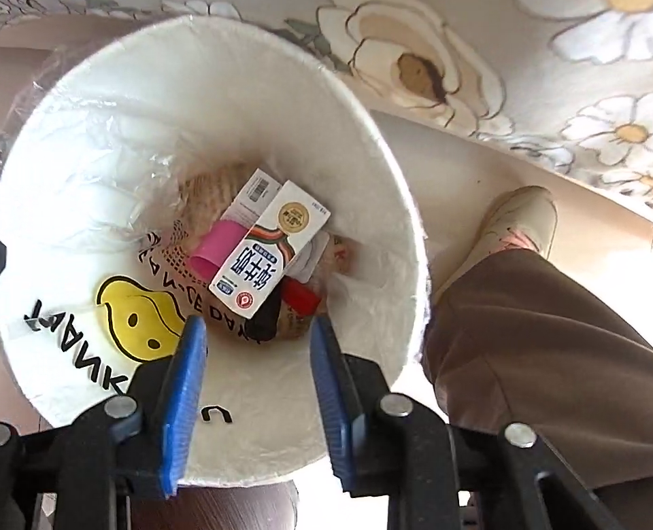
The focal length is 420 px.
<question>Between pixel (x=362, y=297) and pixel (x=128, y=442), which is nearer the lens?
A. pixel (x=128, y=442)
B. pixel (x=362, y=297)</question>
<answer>A</answer>
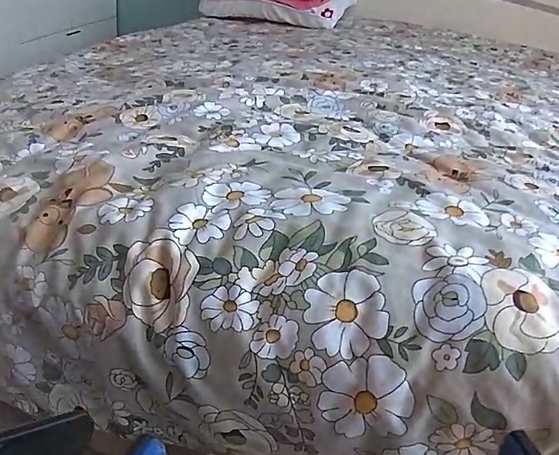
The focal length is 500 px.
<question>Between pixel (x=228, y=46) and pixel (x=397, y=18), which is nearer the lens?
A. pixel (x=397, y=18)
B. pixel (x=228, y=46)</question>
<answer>B</answer>
